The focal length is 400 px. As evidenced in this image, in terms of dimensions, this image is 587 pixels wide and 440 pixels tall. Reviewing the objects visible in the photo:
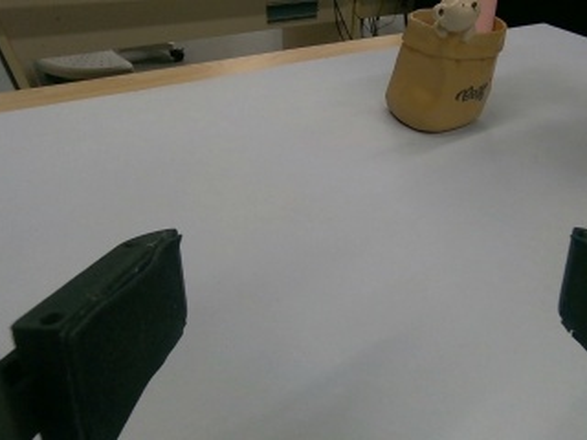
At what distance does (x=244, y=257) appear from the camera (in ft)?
0.703

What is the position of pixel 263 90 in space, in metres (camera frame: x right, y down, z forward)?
(-0.027, -0.120, 0.373)

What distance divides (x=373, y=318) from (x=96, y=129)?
0.839ft

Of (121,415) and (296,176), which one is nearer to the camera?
(121,415)

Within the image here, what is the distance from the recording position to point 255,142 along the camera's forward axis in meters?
0.303

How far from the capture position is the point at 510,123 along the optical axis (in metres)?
0.331

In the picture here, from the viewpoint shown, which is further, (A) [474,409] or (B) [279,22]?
(B) [279,22]

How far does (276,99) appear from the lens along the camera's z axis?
1.181 feet

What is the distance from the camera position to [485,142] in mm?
307

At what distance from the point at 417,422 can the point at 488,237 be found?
0.122 meters

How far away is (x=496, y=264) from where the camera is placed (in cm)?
20.7

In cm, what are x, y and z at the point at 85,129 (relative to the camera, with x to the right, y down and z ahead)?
(-15.6, -6.9, 31.6)

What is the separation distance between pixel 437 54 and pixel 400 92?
42 millimetres

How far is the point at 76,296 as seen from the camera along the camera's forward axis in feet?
0.212

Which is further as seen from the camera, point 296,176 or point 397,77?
point 397,77

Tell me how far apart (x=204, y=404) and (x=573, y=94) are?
43.9 cm

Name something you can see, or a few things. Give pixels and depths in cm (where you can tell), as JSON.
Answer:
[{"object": "toy", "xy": [452, 15]}, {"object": "pouch", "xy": [443, 76], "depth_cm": 28.4}]

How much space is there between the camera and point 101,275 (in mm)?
70
